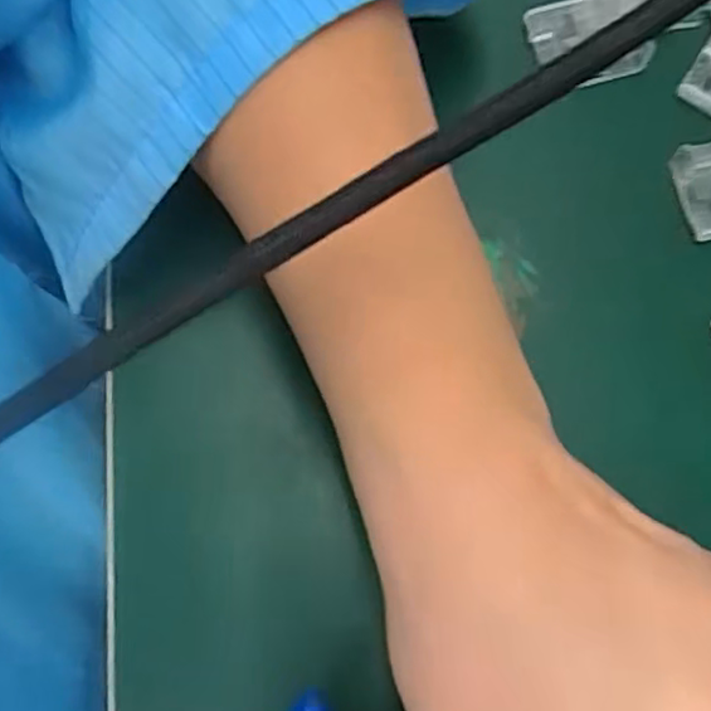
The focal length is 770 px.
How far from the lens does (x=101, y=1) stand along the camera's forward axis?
0.17 meters

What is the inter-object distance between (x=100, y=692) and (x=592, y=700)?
0.16 meters

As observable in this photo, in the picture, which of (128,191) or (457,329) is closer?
(457,329)

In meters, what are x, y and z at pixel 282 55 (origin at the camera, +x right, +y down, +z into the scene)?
(-0.015, -0.059, 0.162)

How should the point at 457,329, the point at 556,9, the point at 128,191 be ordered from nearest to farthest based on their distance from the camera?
the point at 457,329
the point at 128,191
the point at 556,9

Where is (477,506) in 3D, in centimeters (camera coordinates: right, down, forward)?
(2.2, 2.7, 13.6)

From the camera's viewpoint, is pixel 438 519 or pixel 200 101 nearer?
pixel 438 519

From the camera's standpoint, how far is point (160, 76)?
168 mm

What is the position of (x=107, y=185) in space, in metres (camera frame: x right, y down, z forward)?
(-0.057, -0.038, 0.181)

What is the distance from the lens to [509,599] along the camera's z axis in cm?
12.8

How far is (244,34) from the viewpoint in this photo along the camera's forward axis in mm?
163

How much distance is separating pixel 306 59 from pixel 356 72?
0.040 ft

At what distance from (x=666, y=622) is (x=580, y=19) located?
0.18 m

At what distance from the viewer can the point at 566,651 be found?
12.2 cm

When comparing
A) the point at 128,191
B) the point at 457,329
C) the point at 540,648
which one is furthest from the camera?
the point at 128,191

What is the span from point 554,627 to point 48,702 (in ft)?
0.48

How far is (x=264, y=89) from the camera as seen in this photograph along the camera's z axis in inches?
6.40

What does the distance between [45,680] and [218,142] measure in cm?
14.5

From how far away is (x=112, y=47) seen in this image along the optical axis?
0.17 meters

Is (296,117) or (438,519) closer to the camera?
(438,519)

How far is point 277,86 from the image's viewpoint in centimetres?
16.3

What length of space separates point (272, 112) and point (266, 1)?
0.02m

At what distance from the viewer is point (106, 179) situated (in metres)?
0.18
